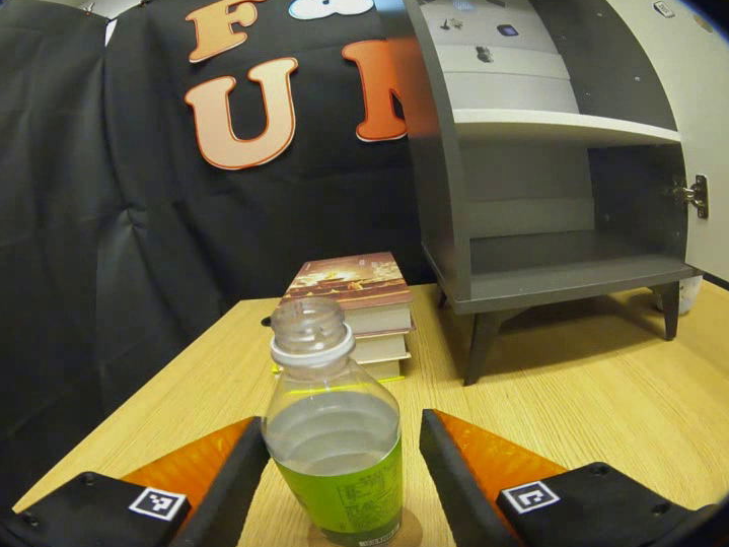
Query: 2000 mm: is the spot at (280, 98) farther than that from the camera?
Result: no
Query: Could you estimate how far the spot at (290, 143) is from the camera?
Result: 699 mm
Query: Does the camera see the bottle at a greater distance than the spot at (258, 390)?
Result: no
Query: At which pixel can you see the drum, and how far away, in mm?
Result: not in frame
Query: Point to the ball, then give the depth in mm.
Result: not found
